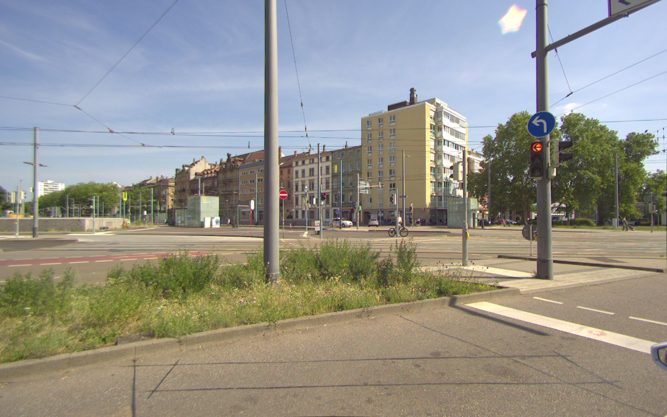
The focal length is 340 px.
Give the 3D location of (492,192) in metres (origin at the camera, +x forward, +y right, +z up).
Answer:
(60.57, 27.71, 3.09)

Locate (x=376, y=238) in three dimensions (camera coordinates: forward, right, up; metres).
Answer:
(21.11, 2.50, -1.66)

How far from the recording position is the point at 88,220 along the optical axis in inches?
1423

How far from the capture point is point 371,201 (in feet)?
242

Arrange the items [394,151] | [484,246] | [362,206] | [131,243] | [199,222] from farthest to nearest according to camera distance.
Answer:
[362,206] → [394,151] → [199,222] → [131,243] → [484,246]

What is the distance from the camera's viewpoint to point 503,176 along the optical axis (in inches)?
2498

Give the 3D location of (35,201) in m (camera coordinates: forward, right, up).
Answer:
(23.04, -20.23, 0.62)

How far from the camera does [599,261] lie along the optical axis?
10.4 metres

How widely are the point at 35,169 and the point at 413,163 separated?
56587mm

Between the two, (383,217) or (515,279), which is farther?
(383,217)

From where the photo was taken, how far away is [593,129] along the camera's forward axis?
63610 mm

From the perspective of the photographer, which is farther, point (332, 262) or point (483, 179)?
point (483, 179)

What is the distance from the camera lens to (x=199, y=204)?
152ft

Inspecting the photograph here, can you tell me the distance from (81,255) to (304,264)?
981 centimetres

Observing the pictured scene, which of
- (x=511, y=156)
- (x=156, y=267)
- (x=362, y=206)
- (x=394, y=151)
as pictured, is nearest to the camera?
(x=156, y=267)

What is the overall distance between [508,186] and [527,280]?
63.8m

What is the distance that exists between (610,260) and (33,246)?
23.2m

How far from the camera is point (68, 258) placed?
37.6 feet

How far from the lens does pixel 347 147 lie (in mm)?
78480

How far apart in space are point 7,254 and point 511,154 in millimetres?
66523

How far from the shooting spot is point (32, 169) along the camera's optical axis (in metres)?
23.0

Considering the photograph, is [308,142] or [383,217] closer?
[308,142]

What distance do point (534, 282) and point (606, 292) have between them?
1208mm
